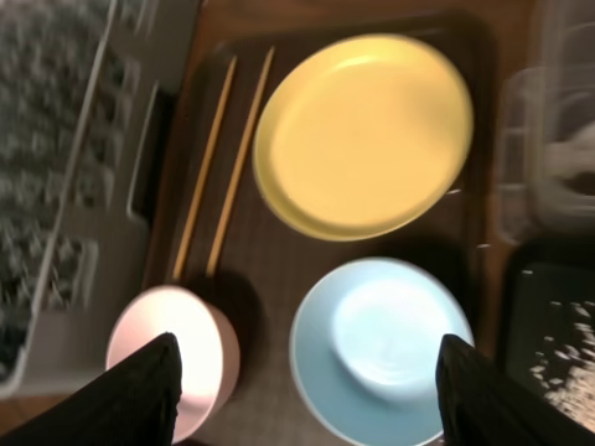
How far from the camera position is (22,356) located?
320mm

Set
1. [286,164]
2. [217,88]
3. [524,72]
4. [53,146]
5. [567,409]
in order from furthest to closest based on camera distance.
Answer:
[53,146] → [217,88] → [286,164] → [524,72] → [567,409]

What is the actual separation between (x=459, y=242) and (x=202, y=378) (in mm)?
246

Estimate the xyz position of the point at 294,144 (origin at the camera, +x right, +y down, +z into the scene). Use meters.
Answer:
(-0.003, -0.073, 0.375)

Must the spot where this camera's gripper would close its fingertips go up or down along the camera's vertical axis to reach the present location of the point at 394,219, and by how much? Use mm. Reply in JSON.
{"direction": "up", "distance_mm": 37}

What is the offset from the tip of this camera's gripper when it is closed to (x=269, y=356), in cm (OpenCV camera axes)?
(-2.5, 7.8, 24.5)

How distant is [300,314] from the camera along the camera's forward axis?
30.1 centimetres

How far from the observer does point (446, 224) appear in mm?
307

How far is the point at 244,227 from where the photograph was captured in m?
0.379

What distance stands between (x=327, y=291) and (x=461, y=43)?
23.7 cm

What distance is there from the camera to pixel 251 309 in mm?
357

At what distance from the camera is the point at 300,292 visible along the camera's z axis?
0.342 m

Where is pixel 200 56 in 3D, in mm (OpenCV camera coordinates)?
(-112, -193, 464)

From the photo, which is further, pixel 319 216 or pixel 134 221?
pixel 134 221

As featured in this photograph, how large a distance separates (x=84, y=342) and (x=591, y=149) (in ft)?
1.401

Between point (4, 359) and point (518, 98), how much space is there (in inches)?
20.98

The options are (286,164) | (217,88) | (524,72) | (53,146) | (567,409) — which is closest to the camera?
(567,409)

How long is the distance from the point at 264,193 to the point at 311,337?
13.1 cm

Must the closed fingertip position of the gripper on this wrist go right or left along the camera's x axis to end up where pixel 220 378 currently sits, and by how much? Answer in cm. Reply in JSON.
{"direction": "left", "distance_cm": 5.9}

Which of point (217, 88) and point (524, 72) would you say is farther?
point (217, 88)

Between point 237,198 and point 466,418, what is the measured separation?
33.1 cm

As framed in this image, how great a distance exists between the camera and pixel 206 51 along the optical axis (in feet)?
1.509

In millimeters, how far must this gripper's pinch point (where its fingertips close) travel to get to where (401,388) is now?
224

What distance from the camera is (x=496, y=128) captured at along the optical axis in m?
0.307

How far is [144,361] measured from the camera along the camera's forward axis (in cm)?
7.8

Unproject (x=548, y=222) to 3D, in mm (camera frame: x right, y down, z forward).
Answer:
(175, 0, 275)
